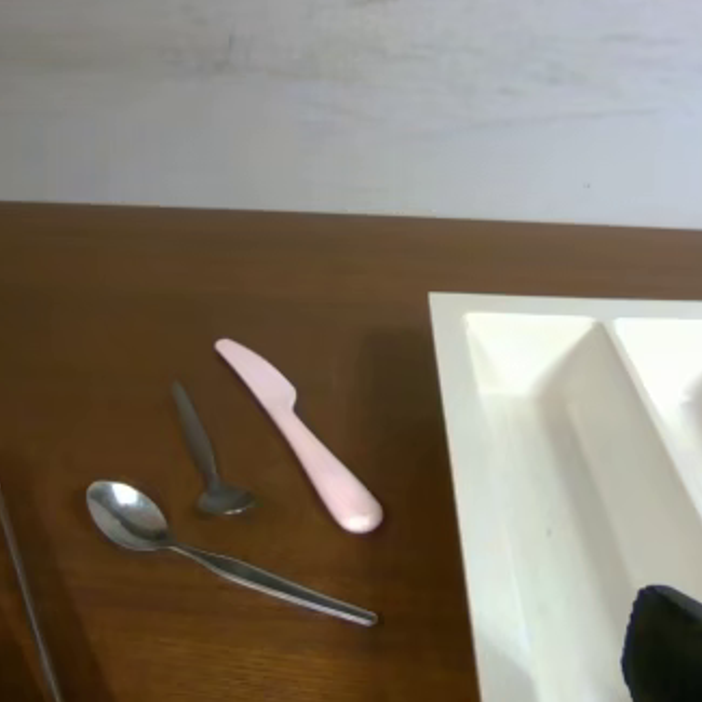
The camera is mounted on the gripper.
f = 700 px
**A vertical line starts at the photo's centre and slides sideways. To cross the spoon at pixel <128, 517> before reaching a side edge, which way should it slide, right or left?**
left

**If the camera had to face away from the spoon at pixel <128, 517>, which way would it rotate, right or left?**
right

